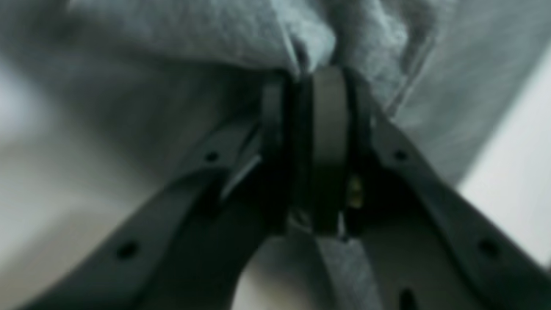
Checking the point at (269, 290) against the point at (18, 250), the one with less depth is the point at (18, 250).
